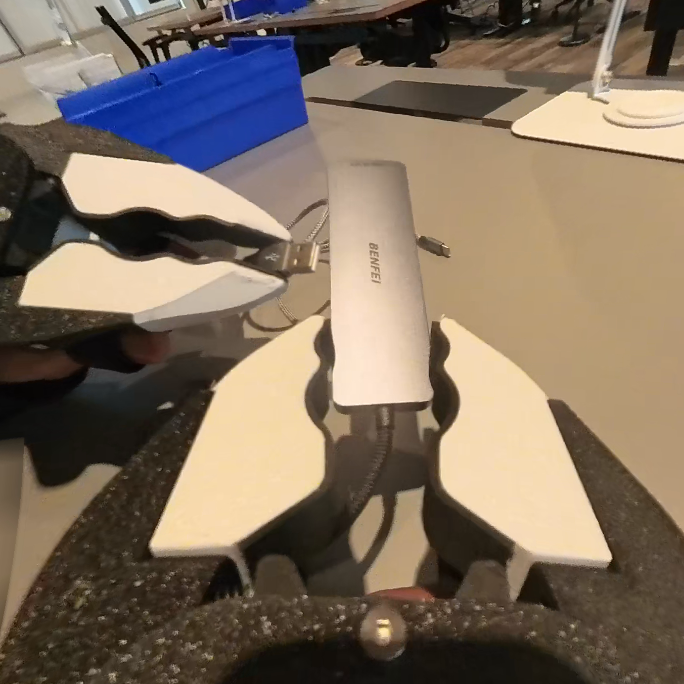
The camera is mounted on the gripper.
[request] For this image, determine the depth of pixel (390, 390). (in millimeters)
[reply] 130mm.
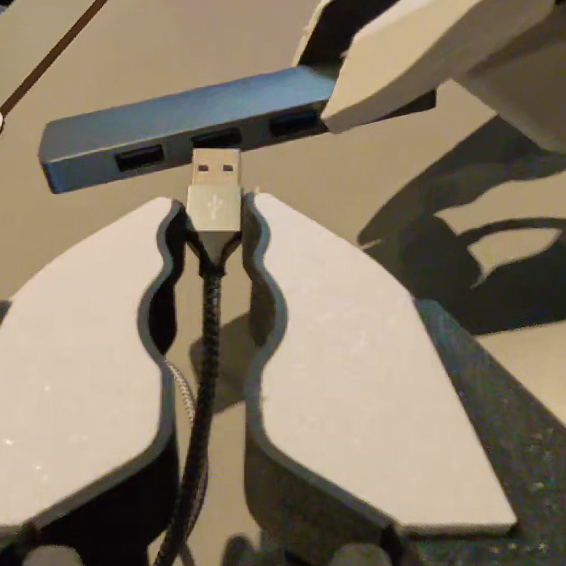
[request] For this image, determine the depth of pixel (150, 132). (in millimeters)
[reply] 148mm.
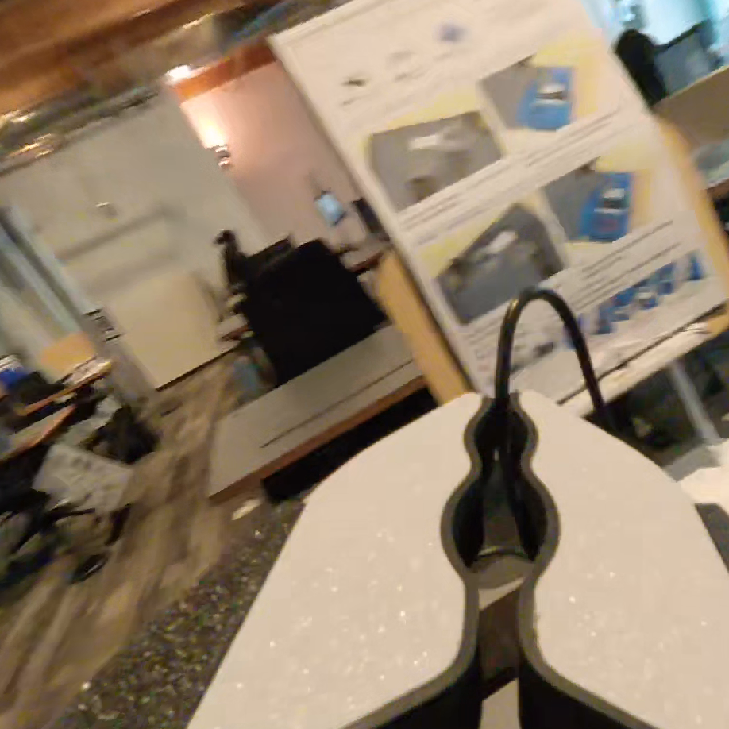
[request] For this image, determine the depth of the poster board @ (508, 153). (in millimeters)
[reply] 630mm.
